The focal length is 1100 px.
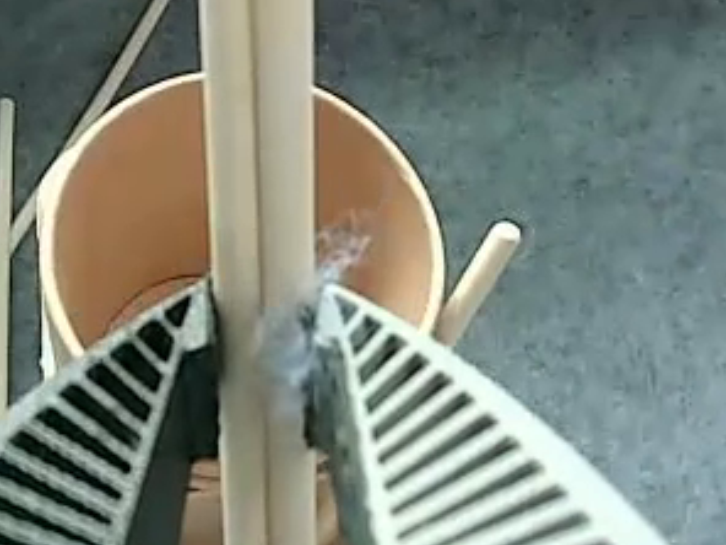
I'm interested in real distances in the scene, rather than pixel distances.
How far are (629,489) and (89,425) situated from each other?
319 millimetres

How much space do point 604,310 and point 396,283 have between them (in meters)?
0.218

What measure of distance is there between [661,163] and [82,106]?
23.4cm

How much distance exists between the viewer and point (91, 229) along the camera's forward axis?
0.219 metres

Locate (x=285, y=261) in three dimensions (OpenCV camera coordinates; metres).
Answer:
(-0.009, -0.001, 0.127)

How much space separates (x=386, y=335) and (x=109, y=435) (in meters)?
0.031

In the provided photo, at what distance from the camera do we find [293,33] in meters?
0.114

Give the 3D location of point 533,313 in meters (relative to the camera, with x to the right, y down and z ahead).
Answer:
(0.063, 0.015, 0.418)

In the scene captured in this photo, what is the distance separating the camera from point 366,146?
0.728 ft

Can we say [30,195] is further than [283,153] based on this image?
Yes

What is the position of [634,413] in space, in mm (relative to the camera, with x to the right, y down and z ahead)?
(96, 49, 410)

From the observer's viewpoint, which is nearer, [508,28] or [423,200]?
[423,200]

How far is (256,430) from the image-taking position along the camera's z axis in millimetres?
136

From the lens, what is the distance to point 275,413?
135 millimetres

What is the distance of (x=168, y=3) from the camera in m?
0.441

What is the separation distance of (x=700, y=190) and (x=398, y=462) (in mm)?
382

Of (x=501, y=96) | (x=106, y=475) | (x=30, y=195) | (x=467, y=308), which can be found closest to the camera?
(x=106, y=475)

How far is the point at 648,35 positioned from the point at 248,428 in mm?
395

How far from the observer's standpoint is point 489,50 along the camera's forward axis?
0.464 m

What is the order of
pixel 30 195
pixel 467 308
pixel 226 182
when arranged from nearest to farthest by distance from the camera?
1. pixel 226 182
2. pixel 467 308
3. pixel 30 195

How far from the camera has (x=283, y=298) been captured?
12.9cm

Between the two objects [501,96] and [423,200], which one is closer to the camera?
[423,200]

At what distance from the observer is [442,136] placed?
0.442 metres
